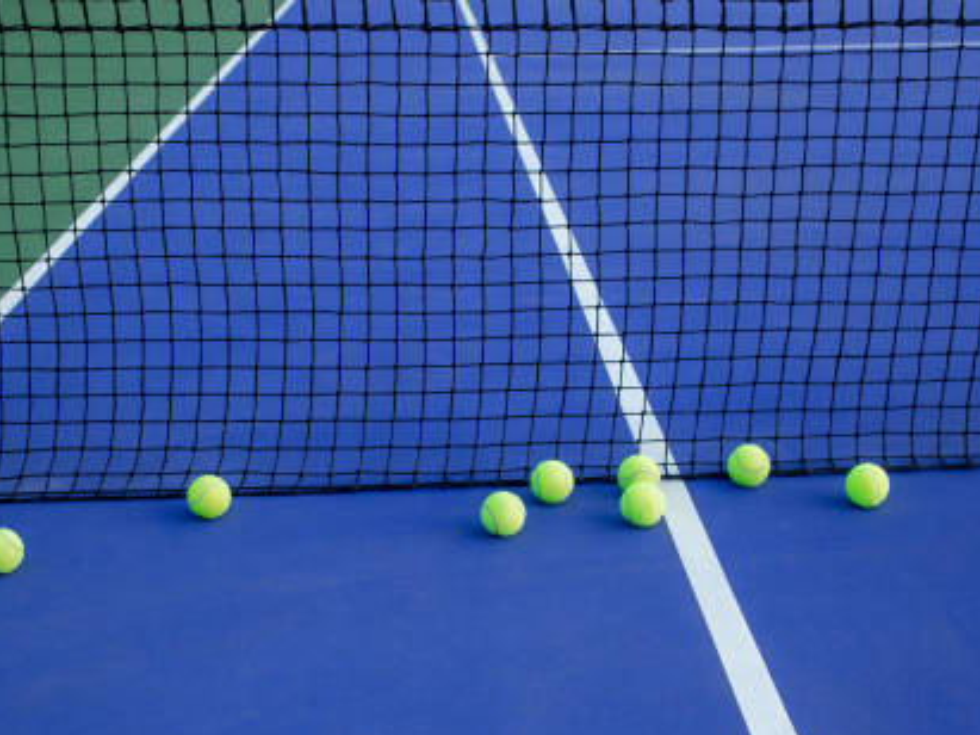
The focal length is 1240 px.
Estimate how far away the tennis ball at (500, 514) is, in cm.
446.1
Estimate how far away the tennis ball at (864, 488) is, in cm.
463.1
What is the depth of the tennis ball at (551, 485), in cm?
466.0
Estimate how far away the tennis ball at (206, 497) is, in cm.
457.8
